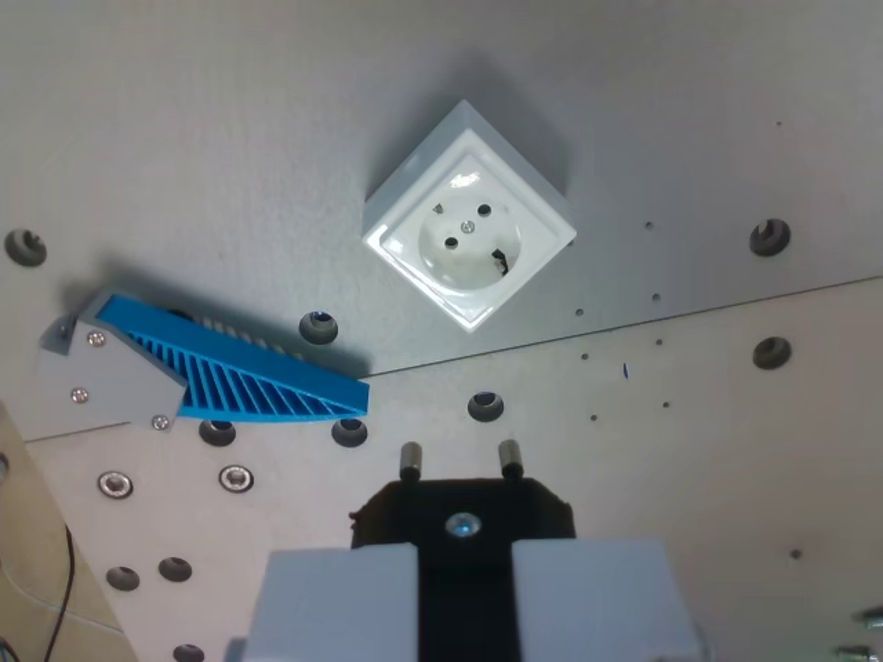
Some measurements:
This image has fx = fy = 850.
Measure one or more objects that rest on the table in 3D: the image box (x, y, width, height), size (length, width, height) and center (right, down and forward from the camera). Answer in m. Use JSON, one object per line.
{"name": "white power socket", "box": [363, 101, 212, 230], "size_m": [0.061, 0.061, 0.049], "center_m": [0.010, -0.049, 0.343]}
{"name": "blue ribbed plastic finger", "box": [98, 295, 270, 127], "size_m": [0.117, 0.033, 0.035], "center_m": [-0.093, 0.019, 0.385]}

